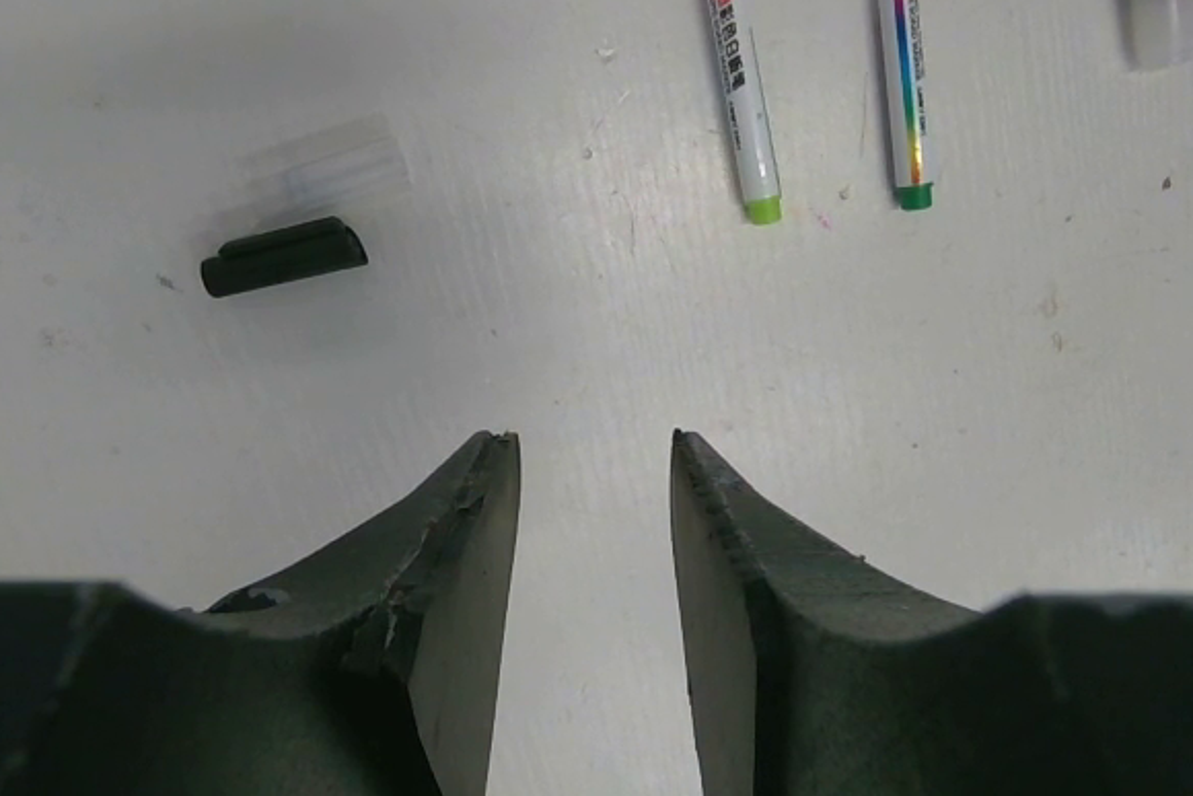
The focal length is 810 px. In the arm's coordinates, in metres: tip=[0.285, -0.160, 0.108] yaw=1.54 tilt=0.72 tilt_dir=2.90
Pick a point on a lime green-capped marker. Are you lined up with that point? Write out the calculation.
Lime green-capped marker: at (725, 3)
Going straight down, the gripper lands at: (540, 359)
Offset right in the image ≈ 0.049 m
Offset up in the image ≈ 0.099 m
Image right, in the arm's axes = (cos(yaw), sin(yaw)) = (cos(1.54), sin(1.54)) = (0.031, 1.000)
Image up, in the arm's axes = (-sin(yaw), cos(yaw)) = (-1.000, 0.031)
Move = offset right * image right + offset up * image up = 0.049 * (0.031, 1.000) + 0.099 * (-1.000, 0.031) = (-0.097, 0.052) m
Goal = tip + move = (0.285, -0.160) + (-0.097, 0.052) = (0.188, -0.108) m
Distance to move = sqrt((-0.097)^2 + 0.052^2) = 0.110 m
Lined up (within 0.02 m)? 0.110 >= 0.02, so no
